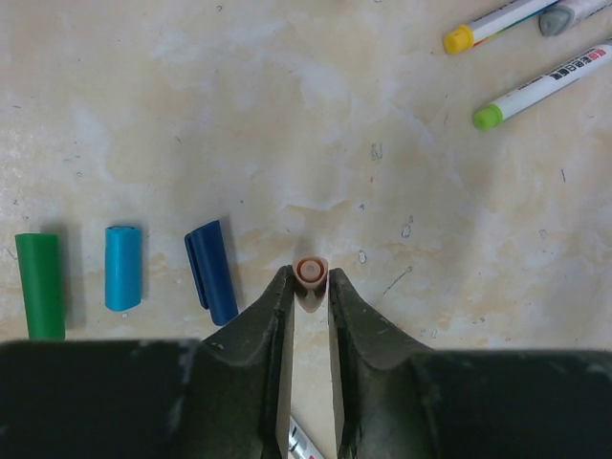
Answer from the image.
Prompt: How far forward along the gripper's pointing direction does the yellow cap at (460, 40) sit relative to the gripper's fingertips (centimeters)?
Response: About 8.0 centimeters.

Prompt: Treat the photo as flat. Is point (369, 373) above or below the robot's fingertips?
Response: In the photo, point (369, 373) is below the robot's fingertips.

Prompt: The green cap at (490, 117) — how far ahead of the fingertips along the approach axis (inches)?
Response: 2.5 inches ahead.

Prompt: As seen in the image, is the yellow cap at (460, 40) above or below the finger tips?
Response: In the image, the yellow cap at (460, 40) is above the finger tips.

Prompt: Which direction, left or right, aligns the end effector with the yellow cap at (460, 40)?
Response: It's right for the yellow cap at (460, 40).

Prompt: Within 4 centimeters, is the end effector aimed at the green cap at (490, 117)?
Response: No

